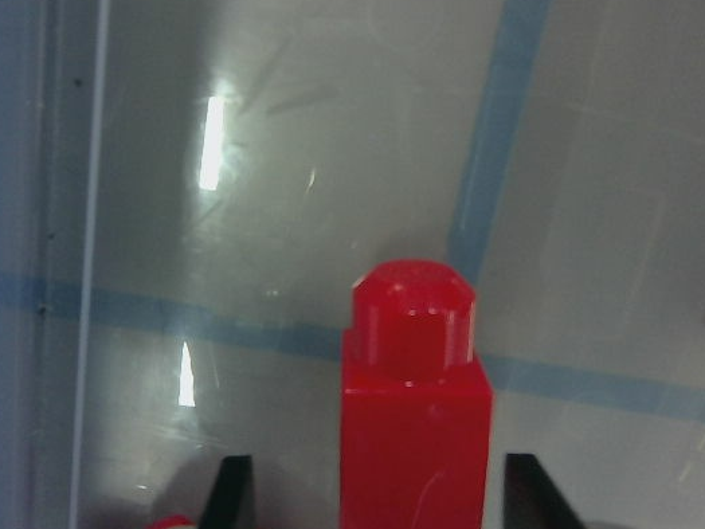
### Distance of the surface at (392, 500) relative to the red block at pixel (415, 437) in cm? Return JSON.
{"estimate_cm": 1.5}

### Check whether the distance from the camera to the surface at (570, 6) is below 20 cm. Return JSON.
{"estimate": true}

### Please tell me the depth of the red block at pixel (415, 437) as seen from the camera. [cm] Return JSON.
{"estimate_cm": 12.7}

